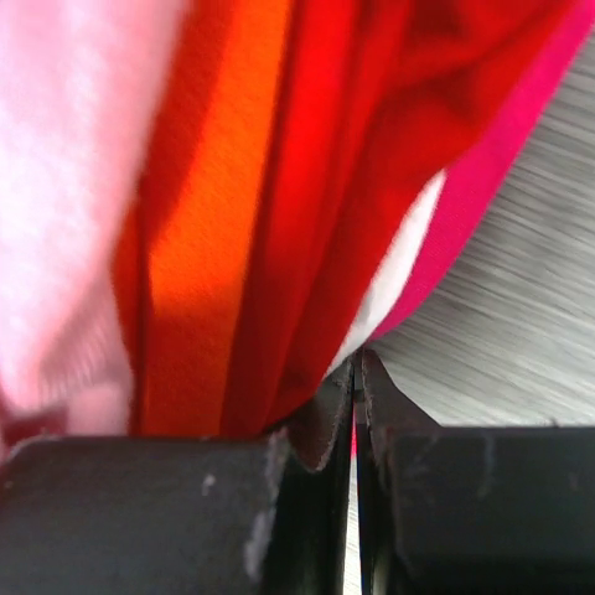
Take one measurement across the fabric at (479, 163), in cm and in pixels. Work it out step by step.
Actual size ≈ 1.1 cm
Edge pixels: (466, 155), (504, 177)
Size in pixels = √((504 − 466)² + (177 − 155)²) = 44 px
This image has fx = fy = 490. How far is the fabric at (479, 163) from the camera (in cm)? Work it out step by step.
Depth = focal length × actual size ÷ size in pixels = 490 × 1.1 ÷ 44 = 12.2 cm
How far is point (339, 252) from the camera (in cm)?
11.8
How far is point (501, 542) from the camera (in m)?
0.03
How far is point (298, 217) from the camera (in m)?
0.11
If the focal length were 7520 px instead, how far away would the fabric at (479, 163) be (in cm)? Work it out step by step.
Depth = focal length × actual size ÷ size in pixels = 7520 × 1.1 ÷ 44 = 188.0 cm
